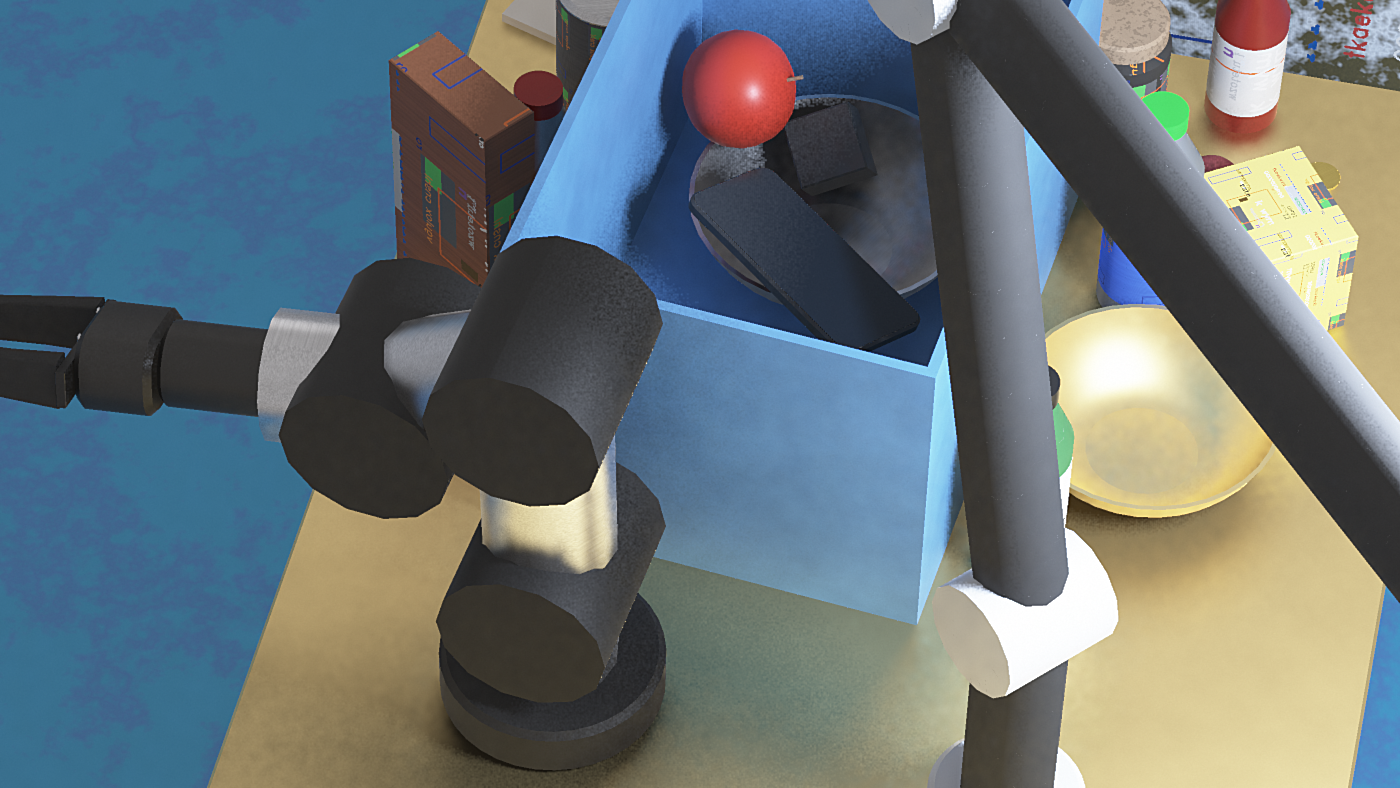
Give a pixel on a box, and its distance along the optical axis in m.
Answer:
(456,158), 3.048 m

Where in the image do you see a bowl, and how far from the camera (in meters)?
(1150, 415), 3.104 meters

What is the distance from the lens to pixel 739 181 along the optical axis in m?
3.119

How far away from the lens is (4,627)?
4050 millimetres

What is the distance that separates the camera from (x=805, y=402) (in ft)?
9.462

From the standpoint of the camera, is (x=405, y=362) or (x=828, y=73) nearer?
(x=405, y=362)

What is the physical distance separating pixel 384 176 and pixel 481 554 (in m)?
1.563

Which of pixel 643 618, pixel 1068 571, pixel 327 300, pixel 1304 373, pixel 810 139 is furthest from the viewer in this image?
pixel 327 300

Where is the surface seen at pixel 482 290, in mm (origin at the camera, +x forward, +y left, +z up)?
(2766, 118, 56)

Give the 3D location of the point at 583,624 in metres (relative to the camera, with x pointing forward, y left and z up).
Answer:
(2.826, 0.064, -0.127)

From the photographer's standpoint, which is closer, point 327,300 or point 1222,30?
point 1222,30

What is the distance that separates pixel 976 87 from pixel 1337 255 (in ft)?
2.107

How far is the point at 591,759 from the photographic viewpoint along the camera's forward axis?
9.582ft

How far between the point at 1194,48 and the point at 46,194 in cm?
109.8

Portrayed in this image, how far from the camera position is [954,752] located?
2895mm

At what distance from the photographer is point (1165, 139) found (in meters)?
2.436

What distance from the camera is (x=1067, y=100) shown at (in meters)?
2.438

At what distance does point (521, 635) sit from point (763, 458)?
186 millimetres

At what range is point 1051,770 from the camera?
2.844 metres
